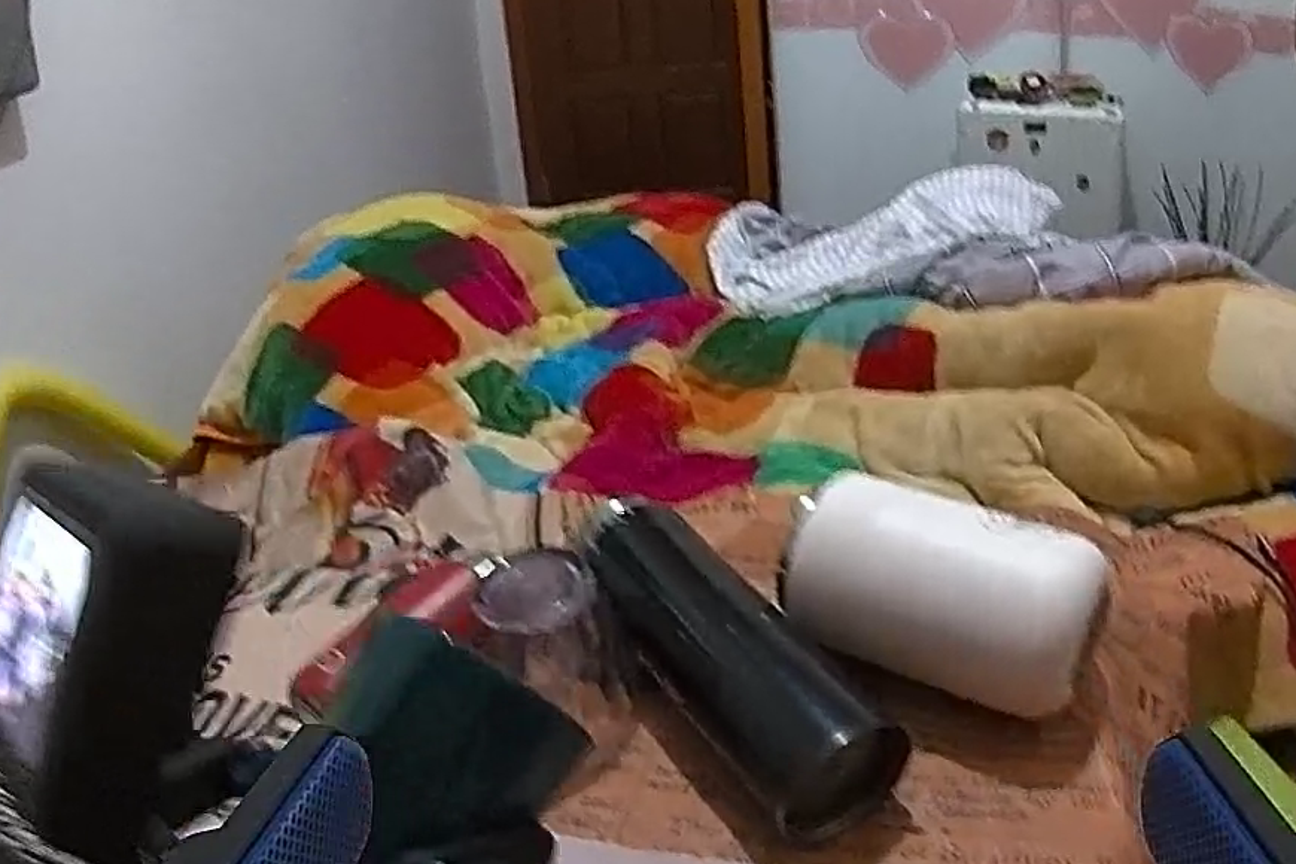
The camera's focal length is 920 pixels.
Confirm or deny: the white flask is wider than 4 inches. No.
